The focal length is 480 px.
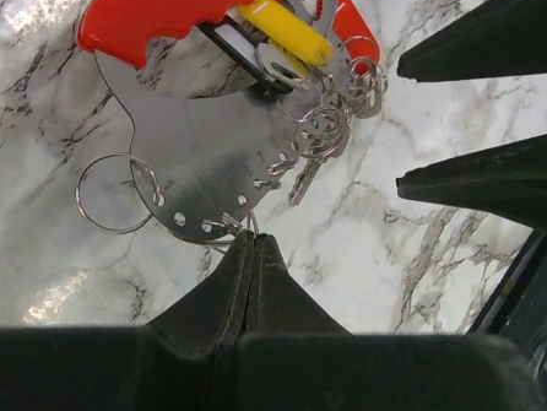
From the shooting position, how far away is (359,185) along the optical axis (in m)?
0.267

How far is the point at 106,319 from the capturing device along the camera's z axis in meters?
0.201

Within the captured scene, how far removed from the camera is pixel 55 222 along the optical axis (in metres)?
0.184

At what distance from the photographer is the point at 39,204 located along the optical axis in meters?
0.180

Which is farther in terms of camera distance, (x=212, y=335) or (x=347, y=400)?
(x=212, y=335)

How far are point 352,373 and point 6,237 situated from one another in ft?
0.579

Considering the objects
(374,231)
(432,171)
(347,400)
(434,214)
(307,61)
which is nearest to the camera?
(347,400)

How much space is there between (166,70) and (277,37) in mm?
48

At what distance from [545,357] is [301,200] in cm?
29.7

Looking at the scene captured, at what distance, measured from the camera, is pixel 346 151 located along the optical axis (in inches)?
10.16

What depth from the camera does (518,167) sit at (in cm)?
12.3

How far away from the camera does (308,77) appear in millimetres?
195

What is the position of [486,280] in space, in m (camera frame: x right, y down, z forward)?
(0.154, 0.054, 0.348)

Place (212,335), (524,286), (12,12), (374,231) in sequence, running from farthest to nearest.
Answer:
1. (524,286)
2. (374,231)
3. (12,12)
4. (212,335)

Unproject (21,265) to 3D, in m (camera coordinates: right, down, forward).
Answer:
(-0.094, 0.022, 0.180)

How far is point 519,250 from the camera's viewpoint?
0.368 metres

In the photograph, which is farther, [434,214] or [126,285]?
[434,214]

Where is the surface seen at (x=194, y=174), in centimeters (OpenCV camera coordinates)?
(-2.4, -0.9, 14.7)

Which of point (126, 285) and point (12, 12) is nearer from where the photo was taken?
point (12, 12)

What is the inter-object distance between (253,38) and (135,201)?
0.082m

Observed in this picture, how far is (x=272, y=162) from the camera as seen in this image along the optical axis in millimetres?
171

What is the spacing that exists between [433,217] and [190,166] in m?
0.204

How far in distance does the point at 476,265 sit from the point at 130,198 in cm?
25.0
